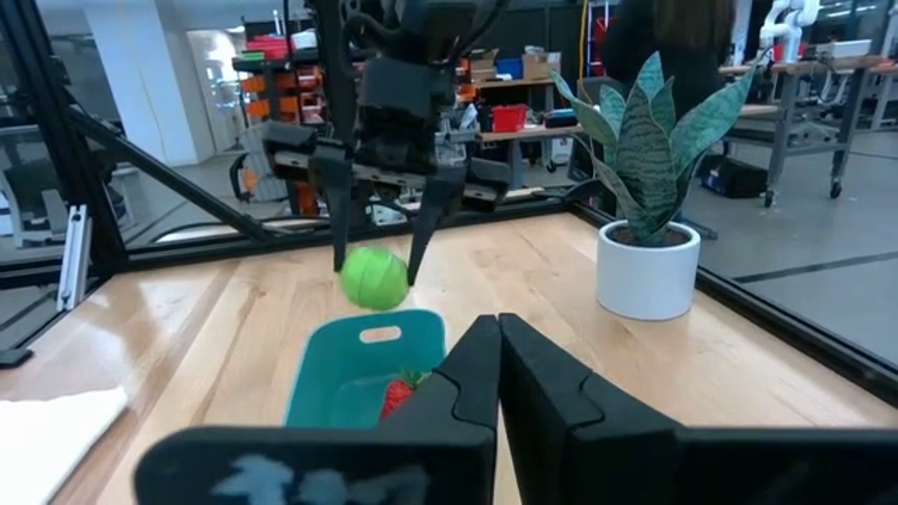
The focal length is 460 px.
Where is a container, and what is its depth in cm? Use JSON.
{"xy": [351, 365], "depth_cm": 37.1}
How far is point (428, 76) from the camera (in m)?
0.293
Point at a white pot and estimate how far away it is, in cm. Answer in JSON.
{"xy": [647, 275], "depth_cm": 42.5}
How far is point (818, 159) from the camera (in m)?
4.110
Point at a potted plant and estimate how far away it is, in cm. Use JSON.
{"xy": [655, 146], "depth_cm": 37.1}
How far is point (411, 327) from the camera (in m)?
0.367
